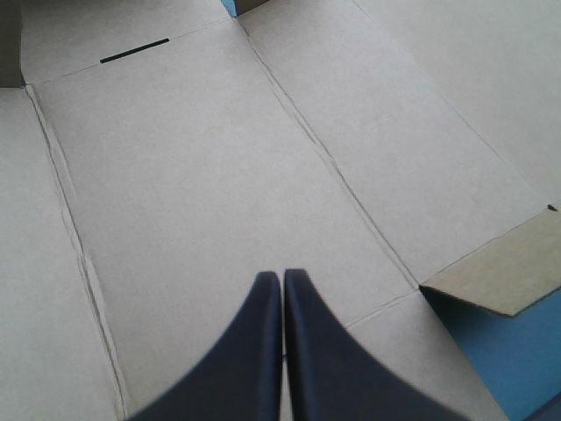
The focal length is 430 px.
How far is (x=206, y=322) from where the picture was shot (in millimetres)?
258

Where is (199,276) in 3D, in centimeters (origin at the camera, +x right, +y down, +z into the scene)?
(-4.9, 5.5, 27.2)

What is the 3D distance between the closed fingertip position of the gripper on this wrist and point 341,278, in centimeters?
15.8

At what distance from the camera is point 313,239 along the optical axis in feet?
0.932

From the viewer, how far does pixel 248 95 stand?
34.5 centimetres

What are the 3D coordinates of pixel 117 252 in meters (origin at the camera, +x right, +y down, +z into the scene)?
(-0.103, 0.041, 0.280)

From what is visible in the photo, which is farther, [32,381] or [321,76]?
[321,76]

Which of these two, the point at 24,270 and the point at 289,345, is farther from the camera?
the point at 24,270

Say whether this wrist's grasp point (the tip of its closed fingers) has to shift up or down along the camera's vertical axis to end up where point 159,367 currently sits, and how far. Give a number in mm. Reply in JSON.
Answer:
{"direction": "down", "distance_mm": 70}

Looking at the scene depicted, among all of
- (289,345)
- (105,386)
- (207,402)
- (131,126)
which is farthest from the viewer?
(131,126)

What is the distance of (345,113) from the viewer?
33.6cm

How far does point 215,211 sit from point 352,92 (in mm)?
147

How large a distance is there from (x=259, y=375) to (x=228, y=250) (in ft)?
0.697

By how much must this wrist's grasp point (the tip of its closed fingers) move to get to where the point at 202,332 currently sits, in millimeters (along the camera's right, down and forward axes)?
(-46, 53, 136)

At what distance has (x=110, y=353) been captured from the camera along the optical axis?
0.822ft

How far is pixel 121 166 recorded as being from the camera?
0.312 metres

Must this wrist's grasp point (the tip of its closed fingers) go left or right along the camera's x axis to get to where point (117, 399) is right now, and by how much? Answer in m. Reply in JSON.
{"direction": "left", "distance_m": 0.088}

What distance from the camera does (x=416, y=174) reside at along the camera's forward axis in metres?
0.308

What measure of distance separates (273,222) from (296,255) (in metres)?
0.028

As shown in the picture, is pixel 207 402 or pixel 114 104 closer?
pixel 207 402

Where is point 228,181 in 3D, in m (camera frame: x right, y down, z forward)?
(-0.035, -0.005, 0.306)

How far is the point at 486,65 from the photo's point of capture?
35.9 centimetres

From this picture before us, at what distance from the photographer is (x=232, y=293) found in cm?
26.7

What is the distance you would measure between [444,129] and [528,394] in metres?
0.181

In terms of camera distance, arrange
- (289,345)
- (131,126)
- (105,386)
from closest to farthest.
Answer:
(289,345), (105,386), (131,126)

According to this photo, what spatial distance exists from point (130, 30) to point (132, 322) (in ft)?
0.833

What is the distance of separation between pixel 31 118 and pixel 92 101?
0.046m
